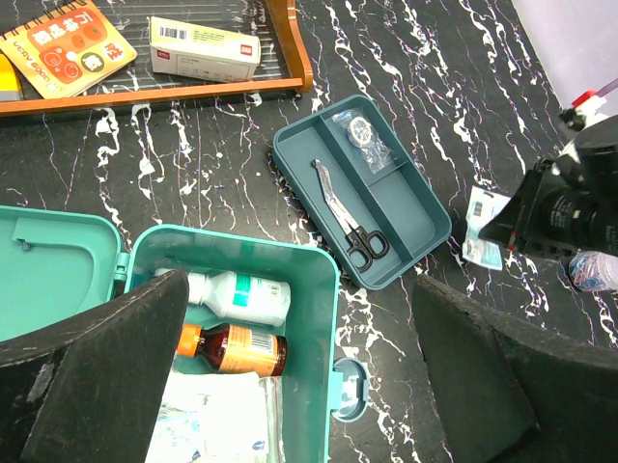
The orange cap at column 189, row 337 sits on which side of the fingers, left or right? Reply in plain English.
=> Hmm, left.
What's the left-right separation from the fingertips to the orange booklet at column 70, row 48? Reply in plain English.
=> Should be 24.2 cm to the left.
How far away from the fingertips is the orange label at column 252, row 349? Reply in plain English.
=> The fingertips are 21.8 cm from the orange label at column 252, row 349.
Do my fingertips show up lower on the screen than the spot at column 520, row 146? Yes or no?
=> Yes.
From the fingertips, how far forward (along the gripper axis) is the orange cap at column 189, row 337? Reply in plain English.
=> 6.5 cm forward.
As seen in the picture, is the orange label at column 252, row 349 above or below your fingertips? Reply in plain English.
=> In the picture, the orange label at column 252, row 349 is below the fingertips.
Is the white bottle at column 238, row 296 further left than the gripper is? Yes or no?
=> yes
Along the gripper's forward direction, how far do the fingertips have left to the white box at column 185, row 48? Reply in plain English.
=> It's 31.2 cm.
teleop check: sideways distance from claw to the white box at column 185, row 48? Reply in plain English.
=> Best guess: 12.0 cm to the left.
